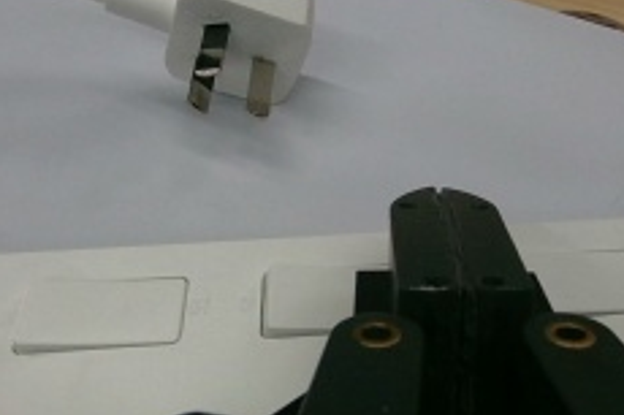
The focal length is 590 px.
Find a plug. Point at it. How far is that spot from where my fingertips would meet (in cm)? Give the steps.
Where the fingertips would meet: at (433, 237), depth ≈ 11.2 cm
Plug: at (242, 17), depth ≈ 15.3 cm
Ahead = object depth - fingertip depth = 15.3 - 11.2 = 4.1 cm
Right of the fingertips ≈ -4.6 cm
Down from the fingertips ≈ -5.5 cm
Straight-line distance = √(ahead² + right² + down²) = √(4.1² + (-4.6)² + (-5.5)²) = 8.3 cm
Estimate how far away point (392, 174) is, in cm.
16.3
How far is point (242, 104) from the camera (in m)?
0.18
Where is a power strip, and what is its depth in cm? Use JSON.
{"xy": [1, 362], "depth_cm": 10.2}
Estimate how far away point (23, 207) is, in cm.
15.4
